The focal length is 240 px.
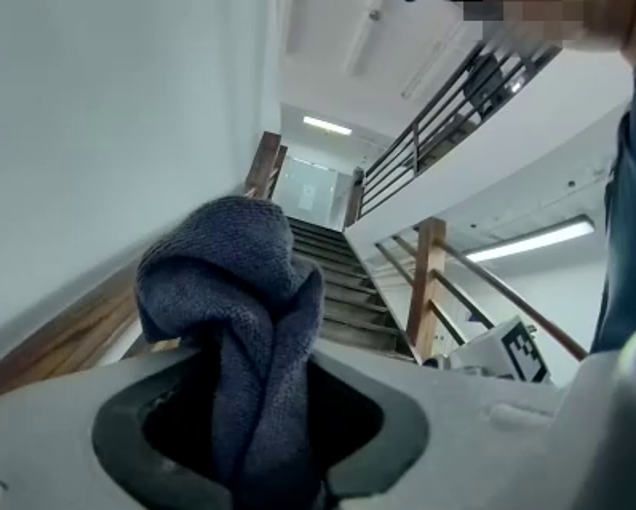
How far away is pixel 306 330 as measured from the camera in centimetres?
8.5

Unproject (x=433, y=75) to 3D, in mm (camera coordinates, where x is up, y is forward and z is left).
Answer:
(3350, 3901, -2434)

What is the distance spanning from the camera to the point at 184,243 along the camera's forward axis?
0.261 ft

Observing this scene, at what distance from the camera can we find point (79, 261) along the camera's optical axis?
236mm

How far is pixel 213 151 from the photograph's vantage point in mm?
681

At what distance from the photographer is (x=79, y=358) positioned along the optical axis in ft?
0.552

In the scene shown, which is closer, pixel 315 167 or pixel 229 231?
pixel 229 231

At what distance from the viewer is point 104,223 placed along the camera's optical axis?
27.4 centimetres

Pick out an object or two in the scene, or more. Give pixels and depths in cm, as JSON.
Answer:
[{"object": "dark blue cloth", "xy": [235, 294], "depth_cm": 8.0}]

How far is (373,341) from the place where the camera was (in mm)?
1736

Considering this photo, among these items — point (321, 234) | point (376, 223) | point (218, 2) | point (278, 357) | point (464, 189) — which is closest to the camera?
point (278, 357)

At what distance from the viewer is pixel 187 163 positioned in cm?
51.5

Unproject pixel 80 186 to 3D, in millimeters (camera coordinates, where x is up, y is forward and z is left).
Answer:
(80, 202, 292)

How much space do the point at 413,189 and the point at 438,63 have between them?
3.489 m

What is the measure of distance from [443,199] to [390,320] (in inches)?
40.07

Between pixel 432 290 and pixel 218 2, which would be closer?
pixel 218 2

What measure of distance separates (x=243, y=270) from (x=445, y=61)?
5497 mm

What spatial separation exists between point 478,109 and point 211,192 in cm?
228.0
